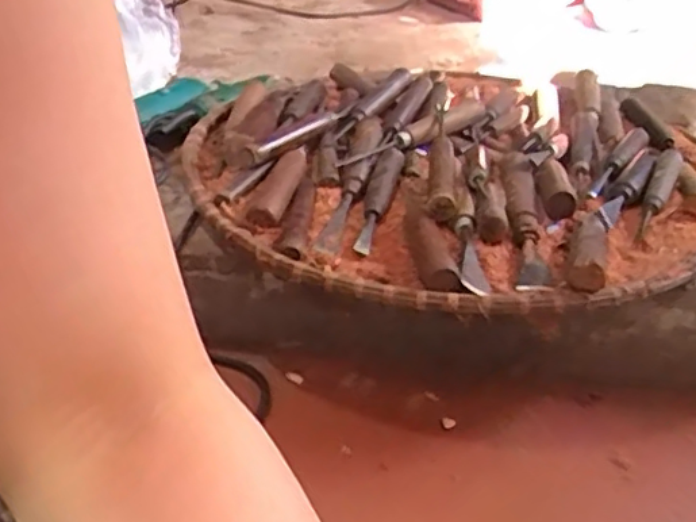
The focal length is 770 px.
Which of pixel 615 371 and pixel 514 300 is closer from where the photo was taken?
pixel 514 300

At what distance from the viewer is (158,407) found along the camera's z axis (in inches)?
10.11

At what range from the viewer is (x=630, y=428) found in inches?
22.86

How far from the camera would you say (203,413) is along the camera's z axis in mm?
263

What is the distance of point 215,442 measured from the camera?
256mm

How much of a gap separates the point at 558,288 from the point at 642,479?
0.500ft

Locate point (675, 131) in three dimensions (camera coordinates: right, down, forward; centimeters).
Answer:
(34.9, -13.8, 80.9)

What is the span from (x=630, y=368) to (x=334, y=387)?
24.5 cm

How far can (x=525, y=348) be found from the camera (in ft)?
2.088

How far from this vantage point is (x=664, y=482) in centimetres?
54.5

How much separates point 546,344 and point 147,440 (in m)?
0.438

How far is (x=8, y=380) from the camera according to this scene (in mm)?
238

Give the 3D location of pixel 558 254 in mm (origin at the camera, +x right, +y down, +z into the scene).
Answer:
(159, -5, 576)

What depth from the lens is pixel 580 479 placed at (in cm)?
55.7

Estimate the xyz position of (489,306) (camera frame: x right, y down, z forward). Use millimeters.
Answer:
(99, 32, 534)

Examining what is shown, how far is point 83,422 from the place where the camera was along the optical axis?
248 mm

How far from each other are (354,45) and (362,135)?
1.719ft

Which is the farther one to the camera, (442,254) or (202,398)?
(442,254)

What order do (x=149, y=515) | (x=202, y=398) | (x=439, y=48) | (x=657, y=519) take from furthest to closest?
(x=439, y=48) → (x=657, y=519) → (x=202, y=398) → (x=149, y=515)

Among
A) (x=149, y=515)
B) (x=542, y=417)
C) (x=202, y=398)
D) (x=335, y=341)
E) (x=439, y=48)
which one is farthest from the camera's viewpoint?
(x=439, y=48)

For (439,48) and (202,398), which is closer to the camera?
(202,398)

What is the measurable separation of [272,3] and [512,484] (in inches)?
40.85

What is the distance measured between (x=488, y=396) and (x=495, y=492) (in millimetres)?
78
